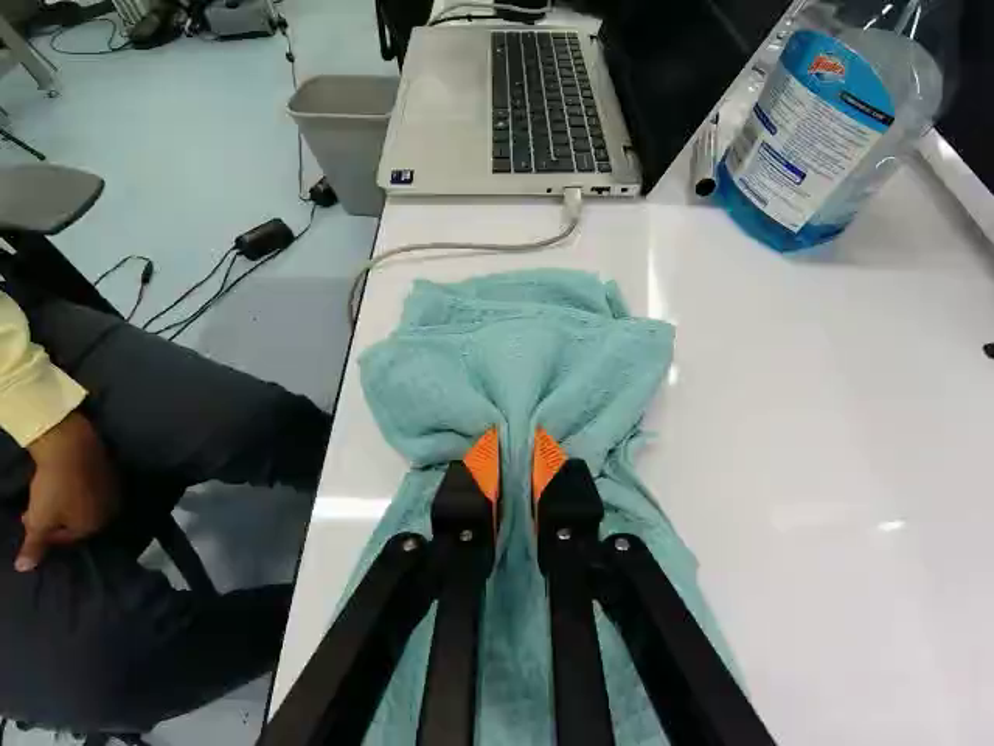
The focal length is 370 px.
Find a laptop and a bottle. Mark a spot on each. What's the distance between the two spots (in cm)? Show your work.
Laptop: pixel (507, 108), depth ≈ 36.0 cm
Bottle: pixel (809, 131), depth ≈ 23.3 cm
Offset across the image ≈ 22.4 cm
Depth offset = 36.0 − 23.3 = 12.7 cm
Straight-line distance = √(offset across the image² + depth offset²) = √(22.4² + 12.7²) = 25.7 cm
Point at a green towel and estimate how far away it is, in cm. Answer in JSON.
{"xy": [513, 334], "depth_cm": 22.7}
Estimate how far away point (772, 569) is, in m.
0.184
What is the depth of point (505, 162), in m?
0.320
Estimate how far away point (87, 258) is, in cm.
134.9
